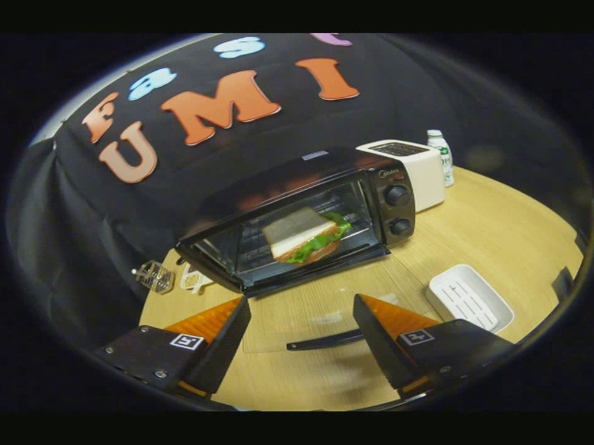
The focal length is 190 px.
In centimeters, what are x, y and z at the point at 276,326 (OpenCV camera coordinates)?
(-2.7, 16.1, 24.7)

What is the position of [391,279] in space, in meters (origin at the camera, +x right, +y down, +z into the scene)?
(0.151, 0.086, 0.239)

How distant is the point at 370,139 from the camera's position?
623 millimetres

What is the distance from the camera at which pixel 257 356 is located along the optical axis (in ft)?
0.683

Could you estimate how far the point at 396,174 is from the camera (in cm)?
20.6

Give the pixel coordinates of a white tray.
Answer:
(470, 297)

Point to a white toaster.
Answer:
(412,169)

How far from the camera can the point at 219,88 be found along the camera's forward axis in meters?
0.457

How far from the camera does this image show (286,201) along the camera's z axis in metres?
0.219

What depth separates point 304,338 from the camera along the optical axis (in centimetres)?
21.6

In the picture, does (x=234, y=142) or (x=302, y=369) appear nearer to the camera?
(x=302, y=369)

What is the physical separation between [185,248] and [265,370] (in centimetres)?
21.6

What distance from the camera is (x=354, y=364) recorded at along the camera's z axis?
6.20 inches

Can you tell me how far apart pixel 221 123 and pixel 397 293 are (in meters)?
0.718

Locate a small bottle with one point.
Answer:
[447, 159]

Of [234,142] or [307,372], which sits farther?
[234,142]

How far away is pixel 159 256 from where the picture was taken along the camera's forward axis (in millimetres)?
861

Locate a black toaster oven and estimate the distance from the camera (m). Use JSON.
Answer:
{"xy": [387, 176], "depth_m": 0.208}

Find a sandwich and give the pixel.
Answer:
[306,234]

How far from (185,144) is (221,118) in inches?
7.54

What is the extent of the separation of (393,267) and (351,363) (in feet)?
0.532

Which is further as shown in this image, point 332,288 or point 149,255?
point 149,255
